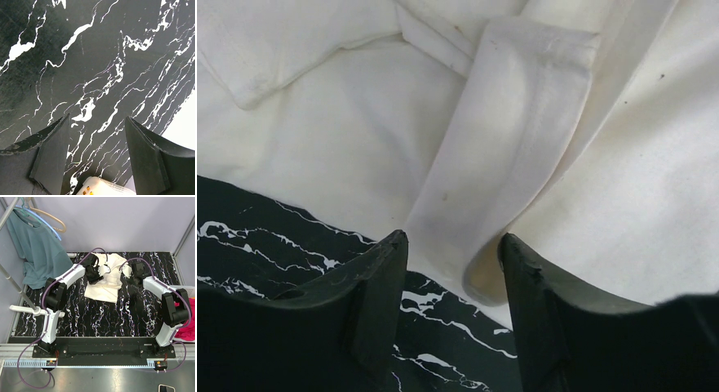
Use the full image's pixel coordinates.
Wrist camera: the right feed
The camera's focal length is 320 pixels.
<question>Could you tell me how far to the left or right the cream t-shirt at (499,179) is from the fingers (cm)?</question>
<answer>2.0 cm to the right</answer>
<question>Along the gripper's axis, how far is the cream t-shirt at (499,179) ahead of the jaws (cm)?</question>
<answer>approx. 1.7 cm</answer>
